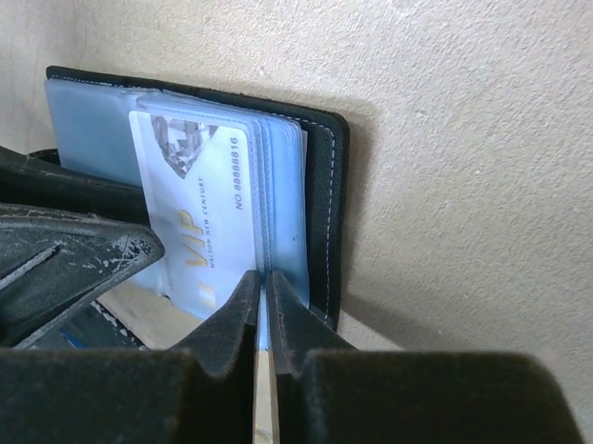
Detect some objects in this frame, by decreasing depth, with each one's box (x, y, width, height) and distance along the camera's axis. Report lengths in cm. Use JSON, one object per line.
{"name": "white VIP card", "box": [129, 111, 127, 207], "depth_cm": 14.2}
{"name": "black leather card holder", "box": [47, 66, 303, 263], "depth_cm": 11.7}

